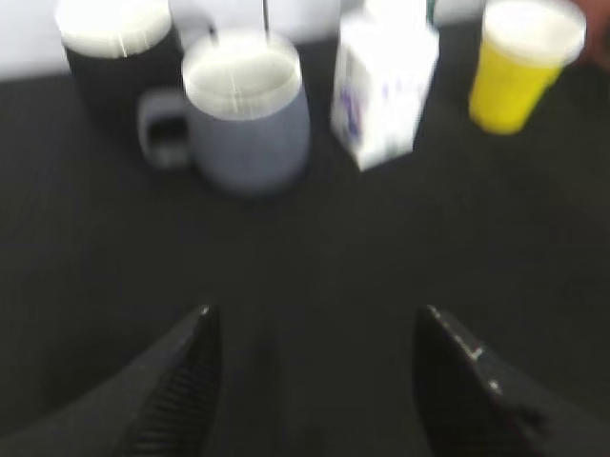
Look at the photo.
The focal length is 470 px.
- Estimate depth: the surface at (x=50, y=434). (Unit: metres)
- About 0.063 metres.
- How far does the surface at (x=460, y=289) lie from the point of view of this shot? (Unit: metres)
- About 0.299 metres.
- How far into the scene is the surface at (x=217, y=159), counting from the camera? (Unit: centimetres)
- About 31.5 centimetres.
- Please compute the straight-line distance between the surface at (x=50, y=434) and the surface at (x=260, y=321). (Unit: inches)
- About 8.9 inches.
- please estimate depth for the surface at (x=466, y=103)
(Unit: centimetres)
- About 40.9 centimetres.
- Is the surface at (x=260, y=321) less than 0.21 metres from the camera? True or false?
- False.
